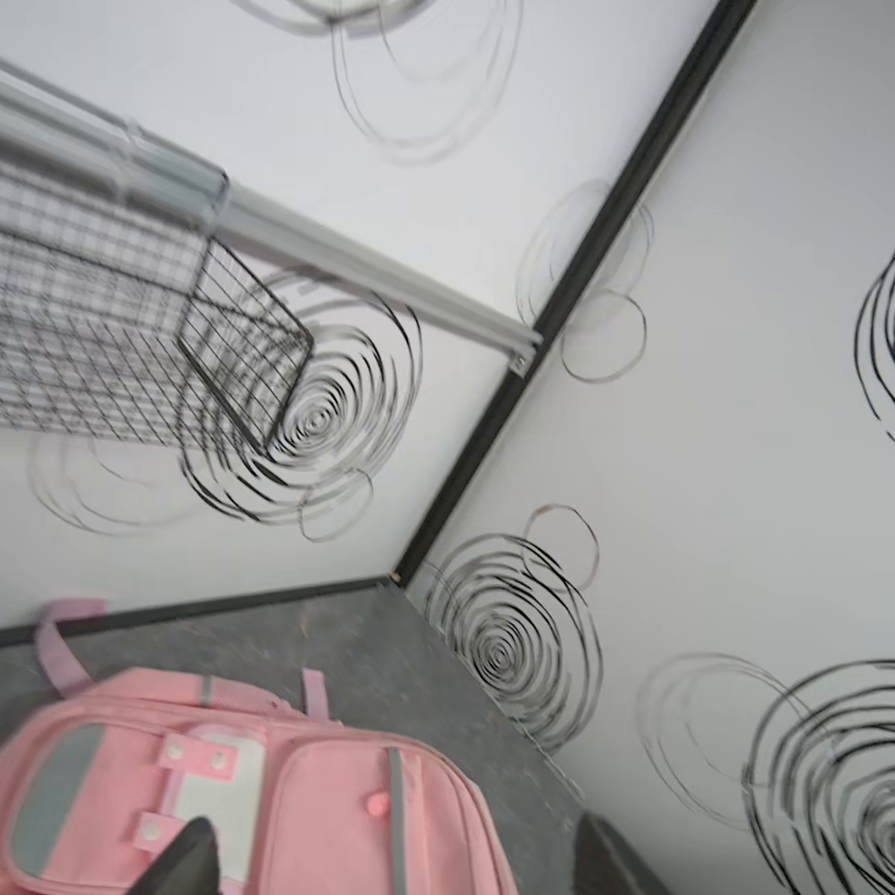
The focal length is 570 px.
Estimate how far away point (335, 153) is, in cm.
49.4
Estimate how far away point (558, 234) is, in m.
0.74
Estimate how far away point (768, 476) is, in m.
0.66
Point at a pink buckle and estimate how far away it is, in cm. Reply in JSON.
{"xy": [193, 757], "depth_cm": 43.6}
